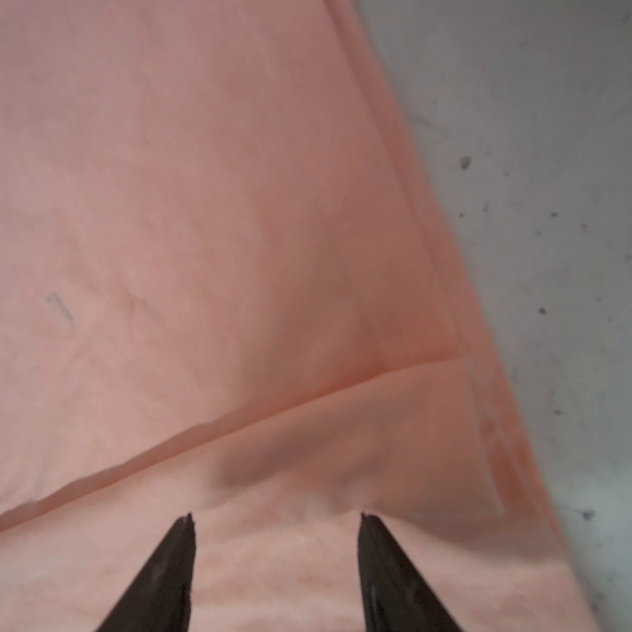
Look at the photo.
**Question:** For the next grasp on the cloth at pixel 130,306, shift left or shift right?
**Answer:** left

**Question:** What's the depth of the cloth at pixel 130,306 in this frame? A rough figure will do.
**Answer:** approx. 12 cm

